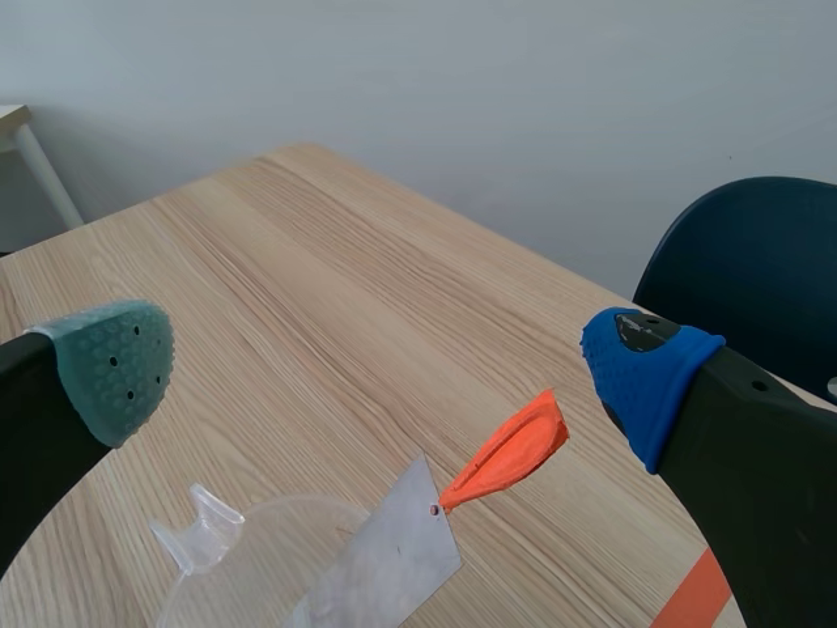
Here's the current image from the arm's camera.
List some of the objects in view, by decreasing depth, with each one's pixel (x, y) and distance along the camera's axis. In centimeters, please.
- white table: [15, 119], 69.4 cm
- dark blue chair: [752, 263], 42.3 cm
- orange tape strip: [705, 592], 26.5 cm
- clear plastic container: [253, 568], 23.1 cm
- orange-handled metal scraper: [407, 550], 18.4 cm

